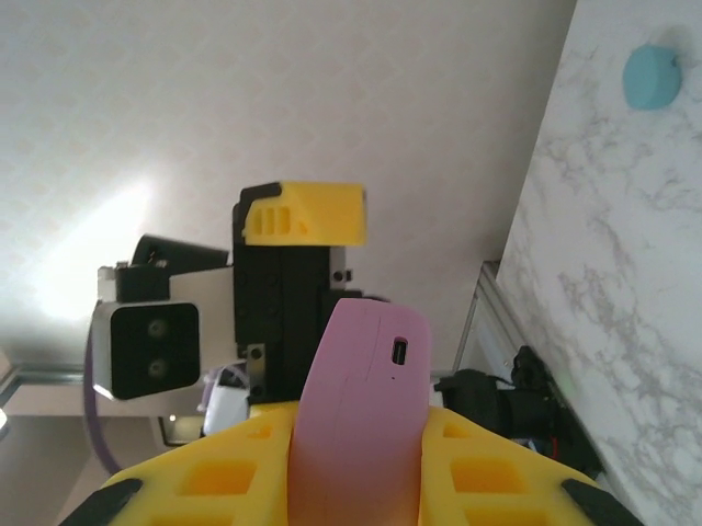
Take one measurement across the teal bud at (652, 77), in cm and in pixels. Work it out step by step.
True size ≈ 5.5 cm
Edges: (652, 45), (652, 110)
Apparent size = 110 - 45 = 65 px
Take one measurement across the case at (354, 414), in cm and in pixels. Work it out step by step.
True size ≈ 2.4 cm
Edges: (298, 408), (425, 423)
Apparent size = √((425 - 298)² + (423 - 408)²) = 128 px
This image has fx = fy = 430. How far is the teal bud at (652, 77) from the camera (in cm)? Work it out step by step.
Depth = focal length · true size / apparent size = 430 · 5.5 / 65 = 36.4 cm
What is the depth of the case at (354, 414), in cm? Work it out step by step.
Depth = focal length · true size / apparent size = 430 · 2.4 / 128 = 8.1 cm
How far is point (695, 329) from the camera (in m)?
0.35
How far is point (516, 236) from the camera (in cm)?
68.3
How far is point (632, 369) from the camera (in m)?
0.42
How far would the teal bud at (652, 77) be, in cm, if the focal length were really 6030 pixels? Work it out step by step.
Depth = focal length · true size / apparent size = 6030 · 5.5 / 65 = 510.2 cm
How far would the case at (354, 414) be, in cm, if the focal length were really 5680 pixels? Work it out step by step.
Depth = focal length · true size / apparent size = 5680 · 2.4 / 128 = 106.5 cm
